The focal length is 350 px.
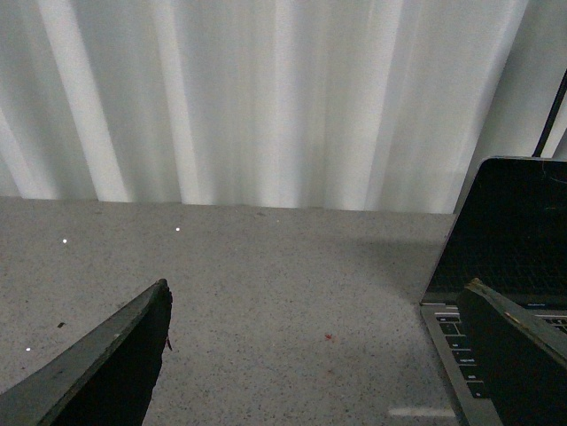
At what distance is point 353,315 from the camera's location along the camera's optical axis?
42.1cm

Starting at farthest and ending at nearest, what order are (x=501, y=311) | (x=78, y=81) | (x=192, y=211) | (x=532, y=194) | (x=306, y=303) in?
(x=192, y=211), (x=78, y=81), (x=306, y=303), (x=532, y=194), (x=501, y=311)

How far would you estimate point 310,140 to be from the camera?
0.582m

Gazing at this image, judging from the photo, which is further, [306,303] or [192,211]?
[192,211]

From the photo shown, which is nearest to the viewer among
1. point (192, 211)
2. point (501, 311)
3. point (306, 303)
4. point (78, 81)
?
point (501, 311)

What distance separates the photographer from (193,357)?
1.190ft

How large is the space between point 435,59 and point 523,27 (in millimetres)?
118

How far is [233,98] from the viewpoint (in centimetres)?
55.7

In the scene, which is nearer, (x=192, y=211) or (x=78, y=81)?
(x=78, y=81)

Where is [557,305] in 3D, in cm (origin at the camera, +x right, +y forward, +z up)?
(33.7, 43.0, -10.7)

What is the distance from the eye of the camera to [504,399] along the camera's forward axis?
0.271 ft

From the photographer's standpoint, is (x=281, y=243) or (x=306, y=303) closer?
(x=306, y=303)

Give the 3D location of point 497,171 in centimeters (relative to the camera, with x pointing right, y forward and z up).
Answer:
(19.1, 31.2, 4.1)

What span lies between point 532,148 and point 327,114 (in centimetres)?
34.0

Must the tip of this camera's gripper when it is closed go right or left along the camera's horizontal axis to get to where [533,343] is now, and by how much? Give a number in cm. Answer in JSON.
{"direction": "right", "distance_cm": 4.5}

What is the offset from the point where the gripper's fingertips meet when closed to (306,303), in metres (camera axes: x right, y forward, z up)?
(0.019, 0.334, -0.084)

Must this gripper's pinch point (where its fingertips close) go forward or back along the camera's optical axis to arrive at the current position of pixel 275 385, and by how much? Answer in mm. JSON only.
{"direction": "forward", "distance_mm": 236}

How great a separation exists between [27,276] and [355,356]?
1.404ft

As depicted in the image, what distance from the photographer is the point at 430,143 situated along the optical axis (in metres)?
0.592

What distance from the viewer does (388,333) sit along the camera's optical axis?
0.400 meters

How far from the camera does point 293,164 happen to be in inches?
23.41

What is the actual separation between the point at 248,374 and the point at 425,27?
0.502 meters

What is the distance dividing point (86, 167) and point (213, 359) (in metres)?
0.453

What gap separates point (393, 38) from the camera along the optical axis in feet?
1.583

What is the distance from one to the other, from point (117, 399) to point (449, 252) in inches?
14.48

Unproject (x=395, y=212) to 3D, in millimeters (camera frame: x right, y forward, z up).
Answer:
(207, 650, 10)

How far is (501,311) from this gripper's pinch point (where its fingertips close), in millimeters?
47
